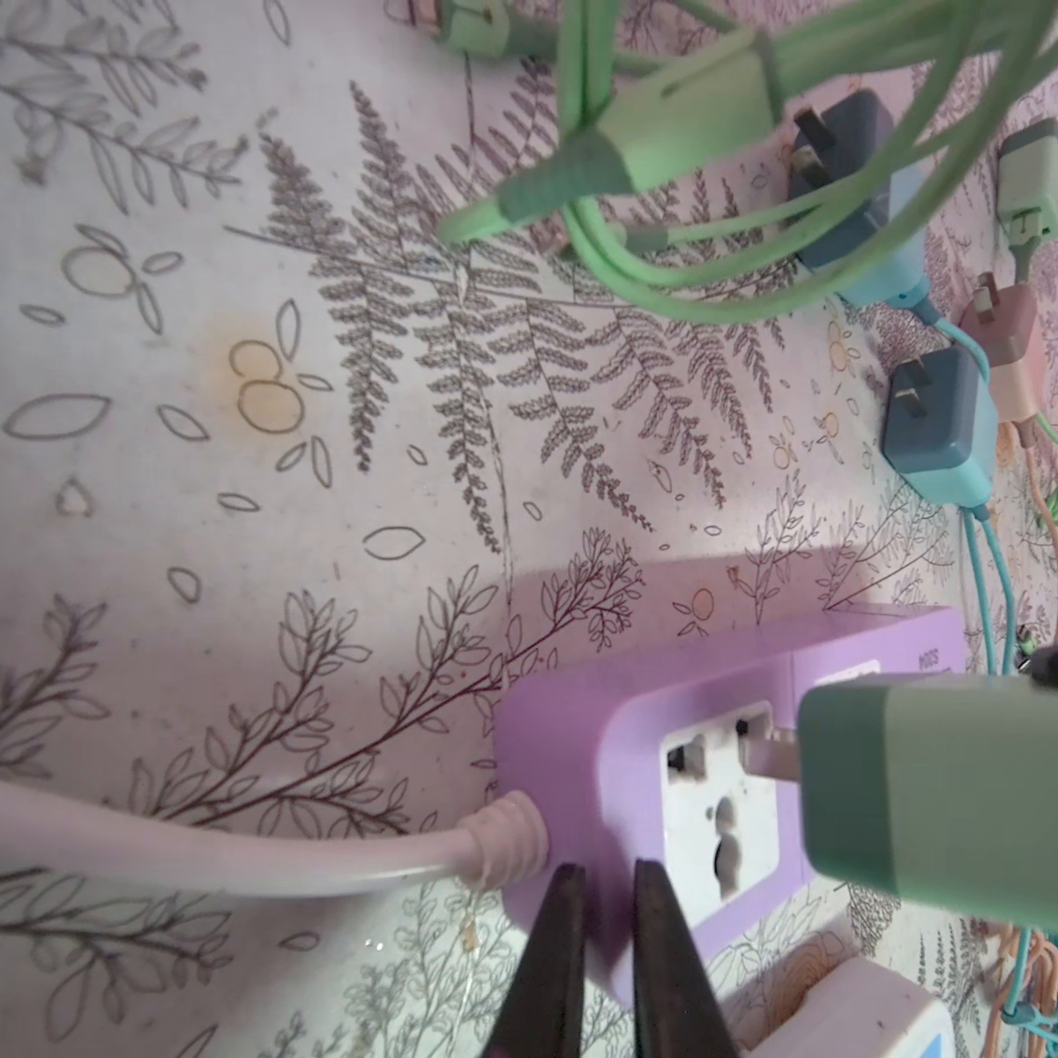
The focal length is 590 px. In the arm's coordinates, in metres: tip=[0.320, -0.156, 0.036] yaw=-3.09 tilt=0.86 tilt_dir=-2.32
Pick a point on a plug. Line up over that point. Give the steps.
Plug: pixel (1008, 805)
Where the gripper would land: (548, 865)
Error right in the picture ~ 0.020 m
Error up in the picture ~ 0.021 m
Picture right, in the arm's axes = (cos(yaw), sin(yaw)) = (cos(-3.09), sin(-3.09)) = (-0.999, -0.052)
Picture up, in the arm's axes = (-sin(yaw), cos(yaw)) = (0.052, -0.999)
Move = error right * picture right + error up * picture up = 0.020 * (-0.999, -0.052) + 0.021 * (0.052, -0.999) = (-0.019, -0.022) m
New position = tip + move = (0.320, -0.156) + (-0.019, -0.022) = (0.301, -0.178) m
Length of the move = sqrt((-0.019)**2 + (-0.022)**2) = 0.029 m
Lined up to begin with (within 0.02 m)? 0.029 >= 0.02, so no
